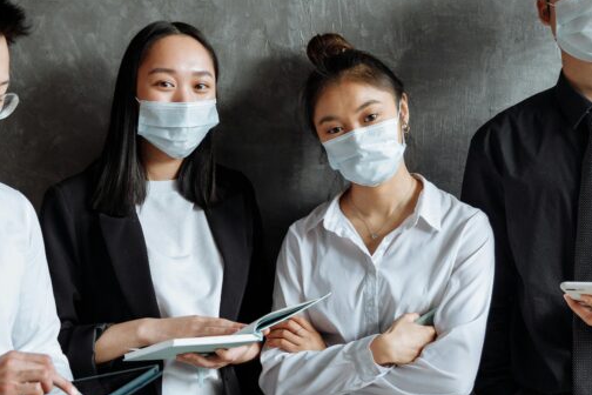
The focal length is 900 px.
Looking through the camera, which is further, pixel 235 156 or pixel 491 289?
pixel 235 156

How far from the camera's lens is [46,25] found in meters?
2.59

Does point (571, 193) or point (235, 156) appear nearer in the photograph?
point (571, 193)

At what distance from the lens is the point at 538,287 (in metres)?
2.14

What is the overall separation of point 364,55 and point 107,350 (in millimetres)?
945

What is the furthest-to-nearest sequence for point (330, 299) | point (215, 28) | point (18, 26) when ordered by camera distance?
point (215, 28)
point (330, 299)
point (18, 26)

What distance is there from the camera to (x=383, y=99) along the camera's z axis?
7.08 ft

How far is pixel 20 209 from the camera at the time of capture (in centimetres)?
190

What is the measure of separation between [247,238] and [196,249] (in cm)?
13

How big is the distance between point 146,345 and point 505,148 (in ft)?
3.25

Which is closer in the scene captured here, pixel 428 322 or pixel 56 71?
pixel 428 322

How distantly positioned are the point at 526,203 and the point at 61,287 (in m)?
1.15

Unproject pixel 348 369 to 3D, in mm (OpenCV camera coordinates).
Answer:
(115, 381, 1990)

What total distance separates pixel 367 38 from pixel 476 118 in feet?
1.25

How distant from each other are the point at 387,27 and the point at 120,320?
3.61 ft

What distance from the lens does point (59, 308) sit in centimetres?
217

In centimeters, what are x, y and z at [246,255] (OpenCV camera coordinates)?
(-13, 15, 226)

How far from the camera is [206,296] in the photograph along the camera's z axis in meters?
2.22

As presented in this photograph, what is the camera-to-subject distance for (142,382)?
1.73 metres

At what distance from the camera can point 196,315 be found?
2.15m

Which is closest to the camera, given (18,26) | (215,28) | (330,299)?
(18,26)

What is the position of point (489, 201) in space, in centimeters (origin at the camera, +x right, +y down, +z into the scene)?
(48, 1, 227)

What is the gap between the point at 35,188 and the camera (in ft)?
8.60
